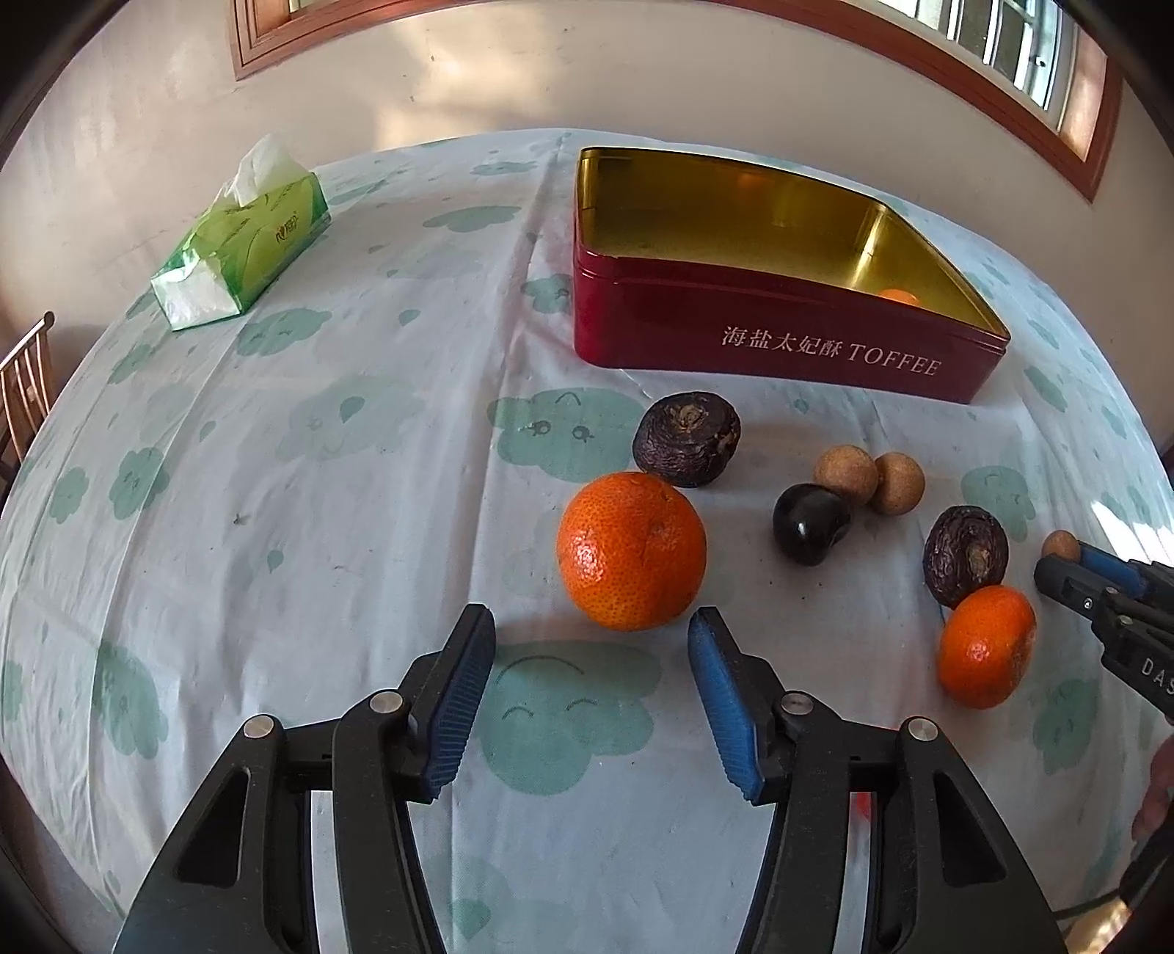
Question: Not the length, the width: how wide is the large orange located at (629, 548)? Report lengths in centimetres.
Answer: 3.8 cm

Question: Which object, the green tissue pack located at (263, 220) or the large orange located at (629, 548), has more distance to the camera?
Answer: the green tissue pack

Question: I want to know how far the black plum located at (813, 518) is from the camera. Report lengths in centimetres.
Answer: 12.6 cm

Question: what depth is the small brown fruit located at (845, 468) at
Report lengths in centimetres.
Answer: 13.4 cm

